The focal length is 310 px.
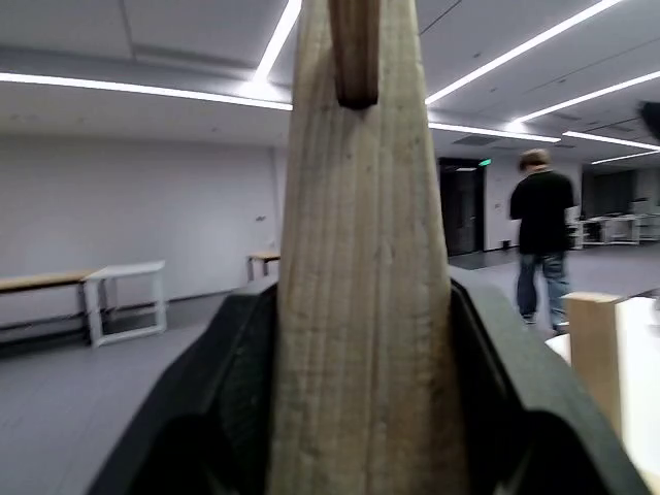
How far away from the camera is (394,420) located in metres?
0.068

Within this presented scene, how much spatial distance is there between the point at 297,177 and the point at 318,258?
0.94 inches

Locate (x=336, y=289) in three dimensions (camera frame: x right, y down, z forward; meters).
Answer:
(-0.001, 0.006, 0.076)

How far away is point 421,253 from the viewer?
0.078 metres

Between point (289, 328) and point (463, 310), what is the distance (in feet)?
0.132

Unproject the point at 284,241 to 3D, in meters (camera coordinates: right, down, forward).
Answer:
(-0.015, -0.006, 0.079)

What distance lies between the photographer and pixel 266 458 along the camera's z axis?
0.222ft

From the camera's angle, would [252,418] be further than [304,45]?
No

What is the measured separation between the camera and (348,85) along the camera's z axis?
8.4 centimetres

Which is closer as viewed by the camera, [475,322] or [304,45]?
[475,322]

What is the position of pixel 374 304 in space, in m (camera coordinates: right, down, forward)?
(0.008, 0.010, 0.073)

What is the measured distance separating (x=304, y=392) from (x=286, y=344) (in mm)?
11

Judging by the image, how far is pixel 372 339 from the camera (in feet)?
0.234

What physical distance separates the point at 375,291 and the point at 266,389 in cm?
3.3

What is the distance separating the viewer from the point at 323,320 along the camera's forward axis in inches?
2.92

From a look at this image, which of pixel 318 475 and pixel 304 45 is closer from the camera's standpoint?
pixel 318 475

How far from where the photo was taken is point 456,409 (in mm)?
68

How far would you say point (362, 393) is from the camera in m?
0.069

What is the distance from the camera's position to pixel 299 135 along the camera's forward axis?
8.8cm

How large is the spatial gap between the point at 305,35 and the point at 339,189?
53mm
